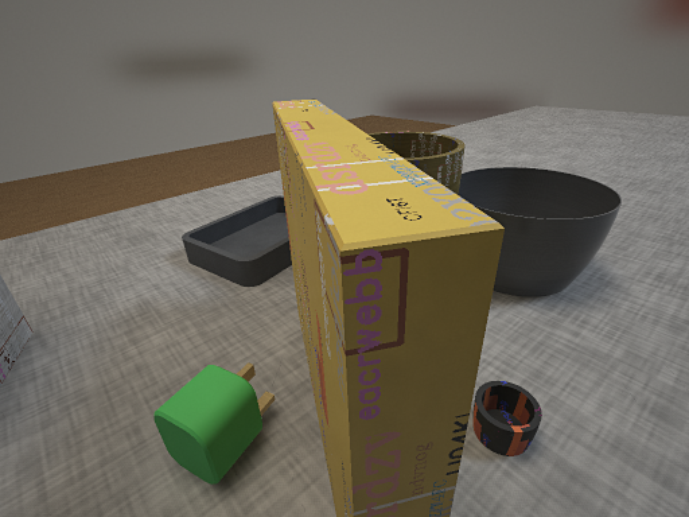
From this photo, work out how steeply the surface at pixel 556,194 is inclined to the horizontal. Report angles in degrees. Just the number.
84
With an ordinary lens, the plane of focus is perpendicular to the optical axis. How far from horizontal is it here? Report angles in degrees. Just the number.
61
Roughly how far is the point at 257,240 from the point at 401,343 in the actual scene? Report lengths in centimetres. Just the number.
37
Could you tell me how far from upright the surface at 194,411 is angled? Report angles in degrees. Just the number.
89
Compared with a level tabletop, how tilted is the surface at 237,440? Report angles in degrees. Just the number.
90
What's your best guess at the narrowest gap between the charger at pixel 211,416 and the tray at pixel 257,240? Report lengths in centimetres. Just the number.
13
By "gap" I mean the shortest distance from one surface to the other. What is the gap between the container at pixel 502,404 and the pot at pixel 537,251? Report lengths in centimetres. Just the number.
11
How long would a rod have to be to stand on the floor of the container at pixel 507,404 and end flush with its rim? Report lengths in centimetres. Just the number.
2
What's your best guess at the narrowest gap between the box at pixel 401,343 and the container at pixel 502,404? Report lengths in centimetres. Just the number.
5
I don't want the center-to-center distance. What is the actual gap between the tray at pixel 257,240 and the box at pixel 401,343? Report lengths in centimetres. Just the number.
6
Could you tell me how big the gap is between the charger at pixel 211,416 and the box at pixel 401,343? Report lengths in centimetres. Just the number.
2
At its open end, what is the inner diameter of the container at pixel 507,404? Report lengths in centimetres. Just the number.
3
